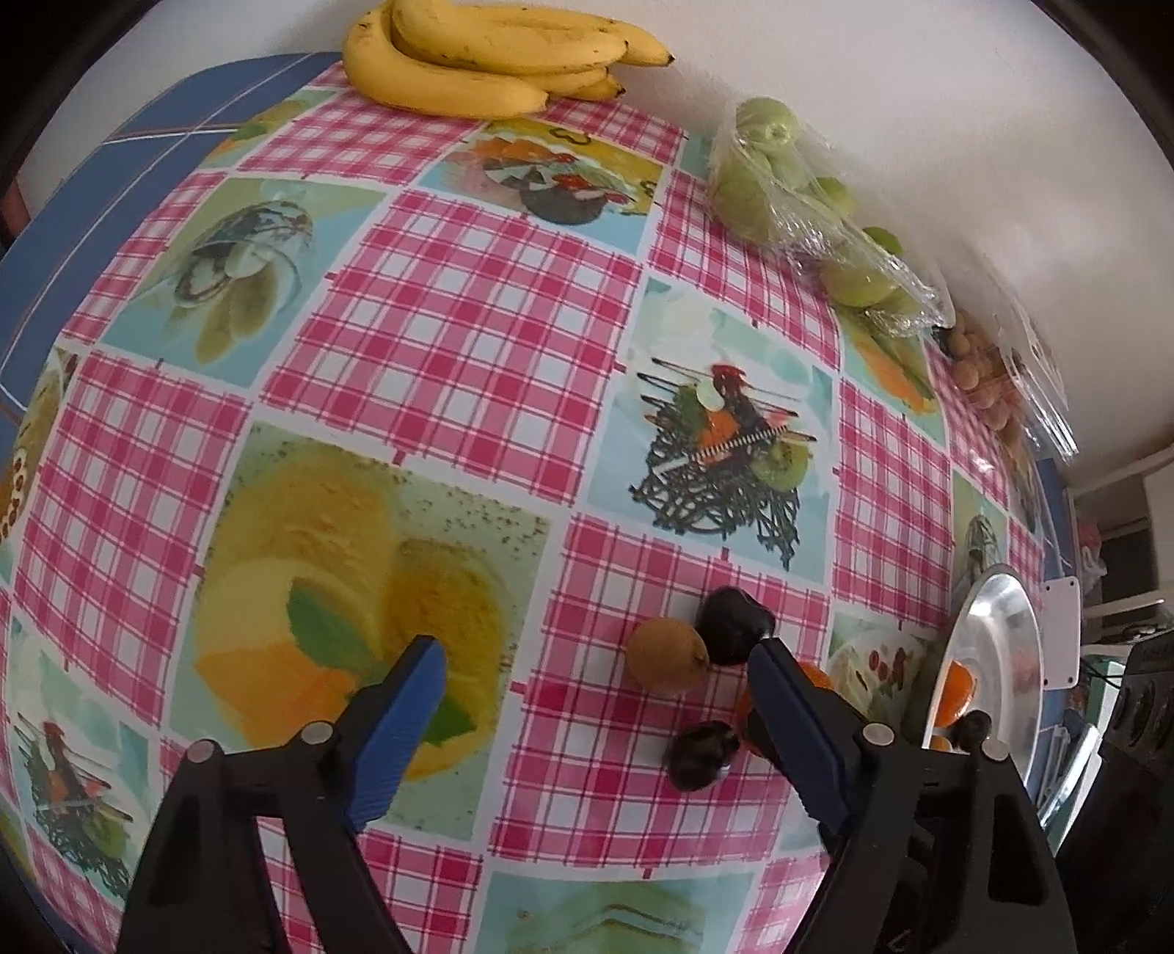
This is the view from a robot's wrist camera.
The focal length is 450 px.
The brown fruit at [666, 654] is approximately 26 millimeters in width.
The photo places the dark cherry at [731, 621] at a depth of 141 millimeters.
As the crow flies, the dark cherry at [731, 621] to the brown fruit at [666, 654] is 27 millimeters.
